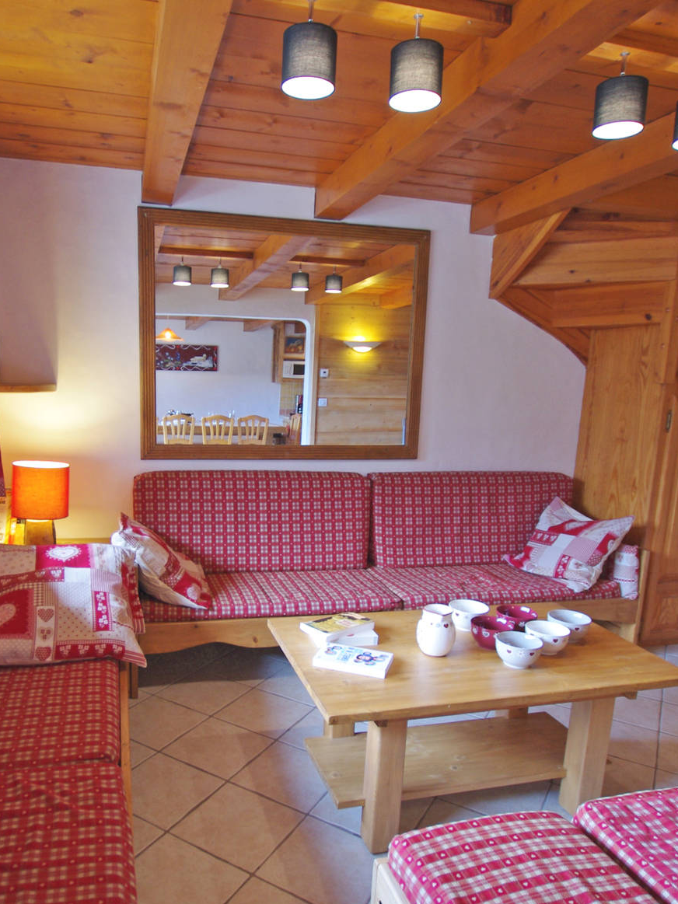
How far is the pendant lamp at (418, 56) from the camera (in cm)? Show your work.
Endpoints: (419, 13), (413, 113)
True span ≈ 26.9 cm
Span in pixels = √((419 − 413)² + (113 − 13)²) = 100 px
Focal length ≈ 620 px
Depth = focal length × true span / span in pixels = 620 × 26.9 / 100 = 166.8 cm
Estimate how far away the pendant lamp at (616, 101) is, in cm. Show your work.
Endpoints: (623, 52), (615, 139)
True span ≈ 25.5 cm
Span in pixels = √((623 − 615)² + (139 − 52)²) = 87 px
Depth = focal length × true span / span in pixels = 620 × 25.5 / 87 = 181.7 cm
